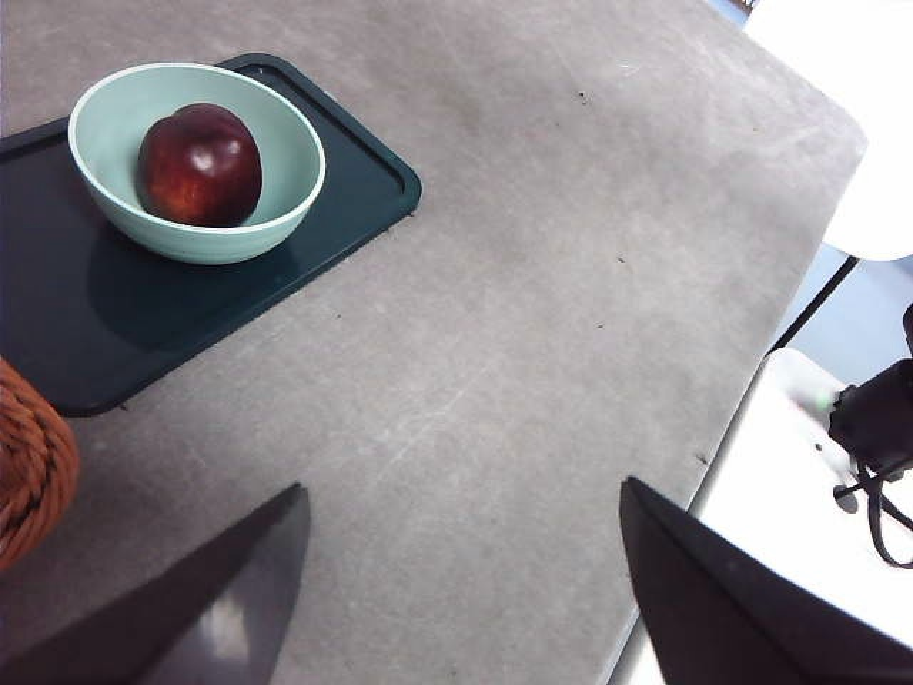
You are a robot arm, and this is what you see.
**Question:** Would the gripper still be short of the dark teal tray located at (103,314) after advancing 0.1 m in the direction it points? Answer in JSON.
**Answer:** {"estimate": true}

**Question:** How far do you have to raise or lower the gripper, in its own frame, to point straight at the bowl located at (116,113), in metres? Roughly is fine. Answer in JSON. Count down as positive.
**Answer:** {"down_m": -0.06}

**Question:** how far forward along the tool axis is the basket located at (39,457) relative to the finger tips
Measure in metres. Roughly is fine. Answer in JSON.
**Answer:** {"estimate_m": 0.09}

**Question:** What's the lateral misalignment of the basket located at (39,457) relative to the jaws, in metres? Roughly is fine. Answer in JSON. Use signs: + is right.
**Answer:** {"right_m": -0.15}

**Question:** Should the TCP slide left or right to align with the bowl? Answer in JSON.
**Answer:** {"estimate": "left"}

